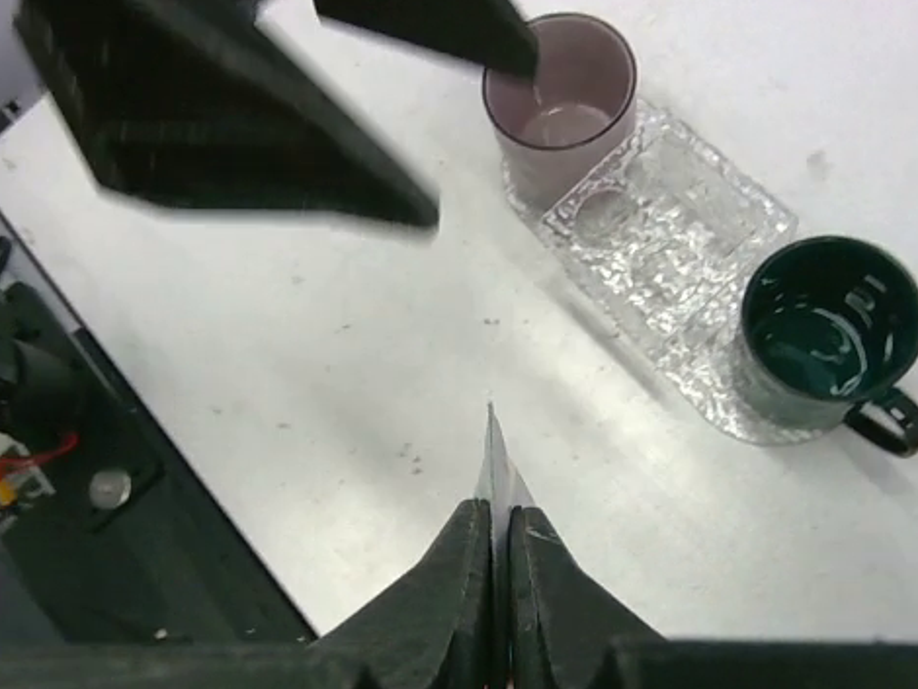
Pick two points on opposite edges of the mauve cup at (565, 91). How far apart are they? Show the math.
Actual size ≈ 9.3 cm
Edge pixels: (503, 150), (622, 38)
Size in pixels = √((622 - 503)² + (150 - 38)²) = 163 px
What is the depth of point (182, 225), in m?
0.569
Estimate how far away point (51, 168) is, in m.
0.603
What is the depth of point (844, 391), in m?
0.445
